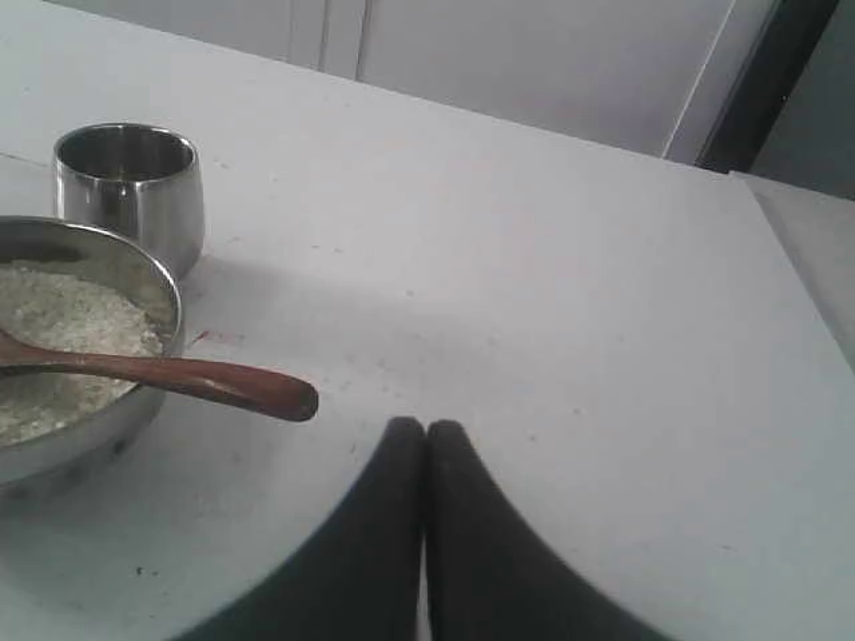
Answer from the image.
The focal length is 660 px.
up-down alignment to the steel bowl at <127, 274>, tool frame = Down by 3.0 cm.
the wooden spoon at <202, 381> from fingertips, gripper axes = Left by 7.9 cm, then down by 4.3 cm, then forward by 11.3 cm.
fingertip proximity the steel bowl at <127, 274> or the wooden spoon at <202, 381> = The wooden spoon.
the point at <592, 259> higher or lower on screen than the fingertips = Higher.
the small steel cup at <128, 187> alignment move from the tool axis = Left by 14.9 cm, then up by 0.3 cm.
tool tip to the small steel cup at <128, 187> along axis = 23.7 cm.
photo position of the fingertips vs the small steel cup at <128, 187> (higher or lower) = Lower.
